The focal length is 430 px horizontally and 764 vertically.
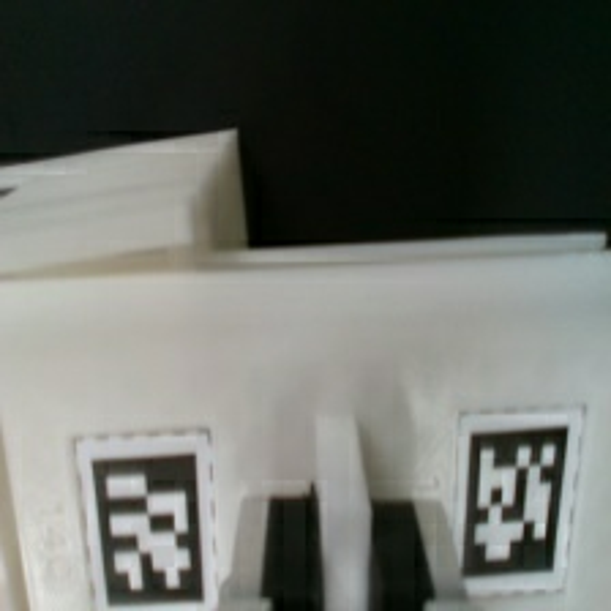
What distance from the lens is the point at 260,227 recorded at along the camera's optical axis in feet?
0.442

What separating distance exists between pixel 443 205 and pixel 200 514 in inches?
3.45

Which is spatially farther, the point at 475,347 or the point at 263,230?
the point at 263,230

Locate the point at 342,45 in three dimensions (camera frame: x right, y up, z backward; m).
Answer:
(0.009, 0.042, -0.125)

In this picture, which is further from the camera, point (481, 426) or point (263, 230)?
point (263, 230)

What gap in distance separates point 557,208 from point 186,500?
0.120 meters

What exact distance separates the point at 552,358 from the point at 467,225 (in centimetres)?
3.7

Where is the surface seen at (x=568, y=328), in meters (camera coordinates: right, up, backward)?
(0.064, -0.004, -0.106)

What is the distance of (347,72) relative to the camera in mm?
126

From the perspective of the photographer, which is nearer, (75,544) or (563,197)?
(75,544)

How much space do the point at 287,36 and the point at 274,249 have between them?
0.036m

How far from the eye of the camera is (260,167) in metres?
0.131

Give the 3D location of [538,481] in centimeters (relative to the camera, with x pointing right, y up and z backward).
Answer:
(6.0, -2.7, -11.4)

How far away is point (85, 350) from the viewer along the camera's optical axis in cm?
10.4

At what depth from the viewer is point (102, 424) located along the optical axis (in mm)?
107

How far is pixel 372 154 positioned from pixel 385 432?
4.9 cm

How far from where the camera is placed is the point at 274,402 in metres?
0.108

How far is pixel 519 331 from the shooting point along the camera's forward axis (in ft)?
0.349

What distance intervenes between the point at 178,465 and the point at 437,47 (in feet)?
0.319

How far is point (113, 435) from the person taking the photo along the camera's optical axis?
0.108 metres

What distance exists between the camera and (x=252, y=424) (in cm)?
10.9
